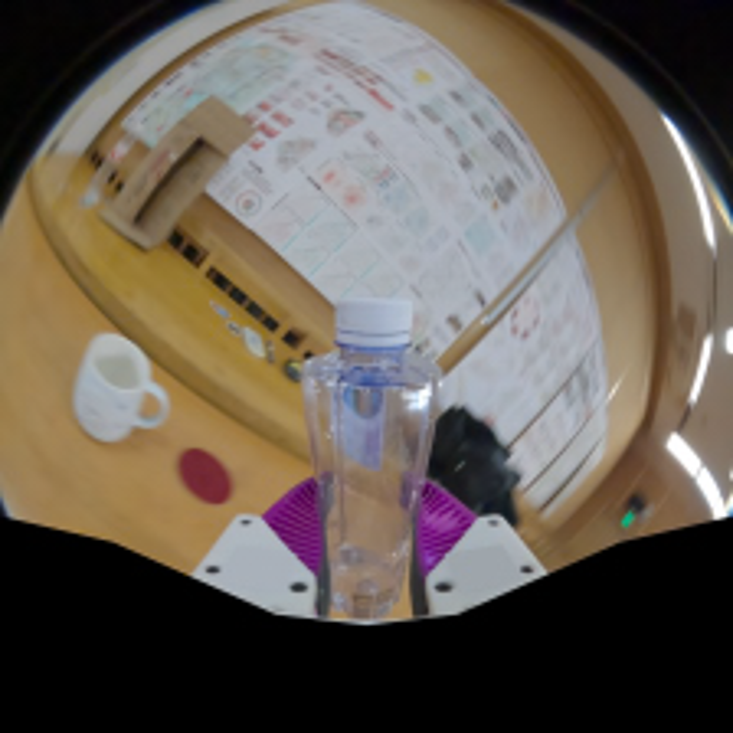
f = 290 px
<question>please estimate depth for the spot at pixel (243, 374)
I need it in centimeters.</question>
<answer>53.5 cm</answer>
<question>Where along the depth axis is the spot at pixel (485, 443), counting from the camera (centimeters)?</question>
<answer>94.3 cm</answer>
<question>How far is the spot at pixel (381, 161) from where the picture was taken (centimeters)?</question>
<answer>76.0 cm</answer>
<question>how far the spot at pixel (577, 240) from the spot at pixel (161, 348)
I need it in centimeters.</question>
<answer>175.6 cm</answer>
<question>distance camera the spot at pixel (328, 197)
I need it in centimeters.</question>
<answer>77.6 cm</answer>
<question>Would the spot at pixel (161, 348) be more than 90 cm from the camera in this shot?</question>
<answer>no</answer>
